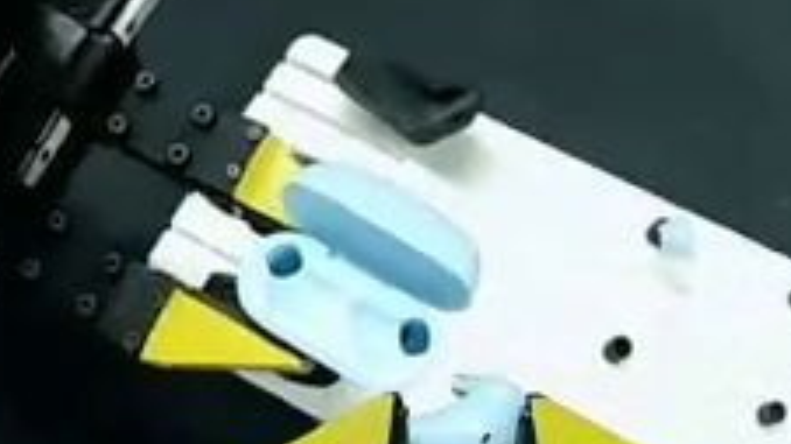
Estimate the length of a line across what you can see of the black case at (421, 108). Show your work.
Actual span ≈ 6.3 cm
Endpoints: (337, 76), (468, 126)
Span in the image = sqrt((468 - 337)^2 + (126 - 76)^2) = 140 px
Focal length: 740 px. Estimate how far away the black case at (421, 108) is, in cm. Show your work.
Depth = focal length * actual span / span in the image = 740 * 6.3 / 140 = 33.3 cm
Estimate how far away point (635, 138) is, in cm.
36.9
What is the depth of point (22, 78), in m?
0.176
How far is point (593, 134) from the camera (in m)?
0.367
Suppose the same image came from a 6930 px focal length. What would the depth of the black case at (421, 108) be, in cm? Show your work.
Depth = focal length * actual span / span in the image = 6930 * 6.3 / 140 = 311.9 cm
